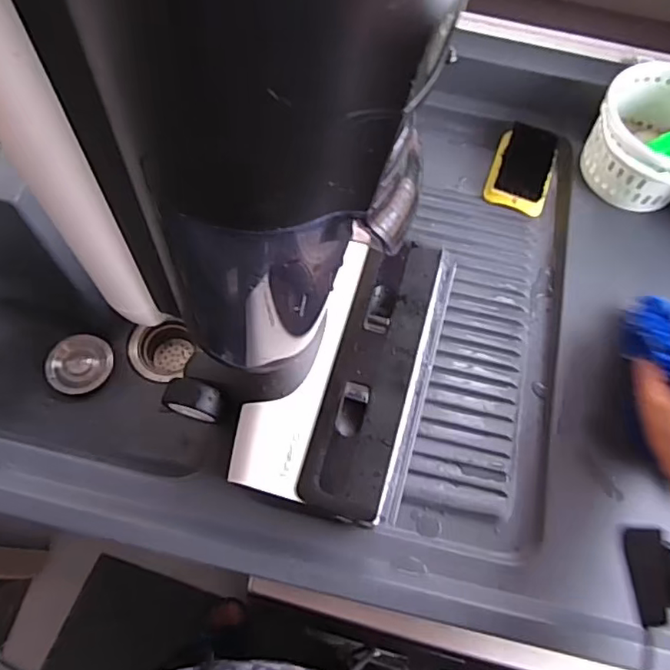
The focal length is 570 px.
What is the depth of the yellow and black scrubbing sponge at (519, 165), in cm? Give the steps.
Endpoints: (536, 127), (509, 209)
Actual span ≈ 10.1 cm
Apparent span = √((536 - 509)² + (209 - 127)²) = 86 px
Distance from the camera = focal length × actual span / apparent span = 570 × 10.1 / 86 = 66.9 cm
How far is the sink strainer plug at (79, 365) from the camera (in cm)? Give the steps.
Endpoints: (43, 365), (114, 365)
Actual span ≈ 9.3 cm
Apparent span = 114 - 43 = 71 px
Distance from the camera = focal length × actual span / apparent span = 570 × 9.3 / 71 = 74.7 cm
